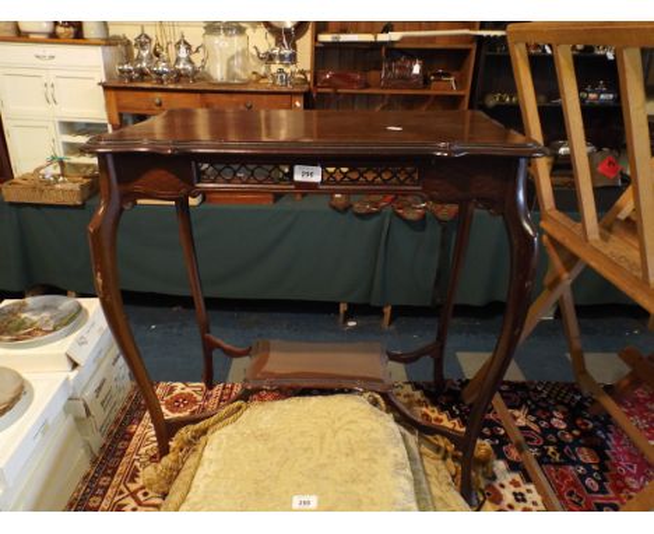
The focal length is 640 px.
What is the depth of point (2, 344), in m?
1.215
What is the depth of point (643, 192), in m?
0.901
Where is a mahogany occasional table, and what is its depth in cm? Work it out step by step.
Location: (320, 168)
Opposite edges: (102, 189), (534, 235)
Apparent size = √((534 − 102)² + (235 − 189)²) = 434 px
Actual size ≈ 69.4 cm
Distance from the camera = focal length × actual size / apparent size = 640 × 69.4 / 434 = 102.3 cm
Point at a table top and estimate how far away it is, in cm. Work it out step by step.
Location: (316, 134)
Opposite edges: (94, 139), (542, 147)
Apparent size = √((542 − 94)² + (147 − 139)²) = 448 px
Actual size ≈ 73.4 cm
Distance from the camera = focal length × actual size / apparent size = 640 × 73.4 / 448 = 104.9 cm
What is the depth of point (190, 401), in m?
1.532
